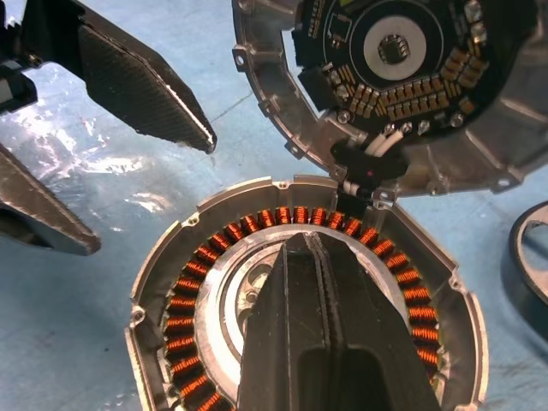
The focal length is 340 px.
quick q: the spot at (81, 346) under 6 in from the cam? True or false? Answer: True.
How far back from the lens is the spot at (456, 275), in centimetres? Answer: Close to 10.1 cm.
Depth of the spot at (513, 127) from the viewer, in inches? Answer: The camera is 3.2 in from the spot at (513, 127).
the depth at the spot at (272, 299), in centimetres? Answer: Maybe 7.1 cm.
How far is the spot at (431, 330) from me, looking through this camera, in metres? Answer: 0.098 m, roughly.
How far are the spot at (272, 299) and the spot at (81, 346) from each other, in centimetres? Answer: Roughly 8.8 cm in a straight line.
